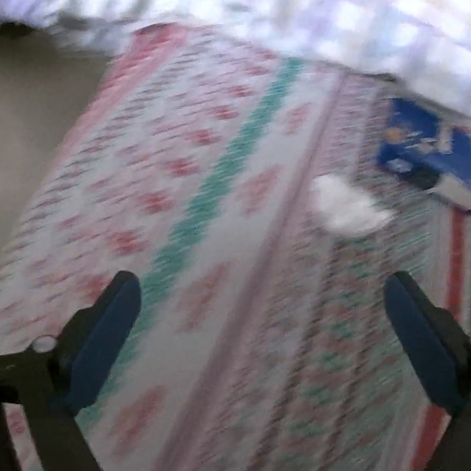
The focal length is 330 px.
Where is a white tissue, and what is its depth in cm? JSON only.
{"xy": [344, 209], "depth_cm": 17.1}
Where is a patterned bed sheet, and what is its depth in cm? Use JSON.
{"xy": [262, 398], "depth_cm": 12.2}
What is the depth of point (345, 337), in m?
0.14
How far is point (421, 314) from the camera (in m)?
0.08
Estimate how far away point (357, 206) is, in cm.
17.2
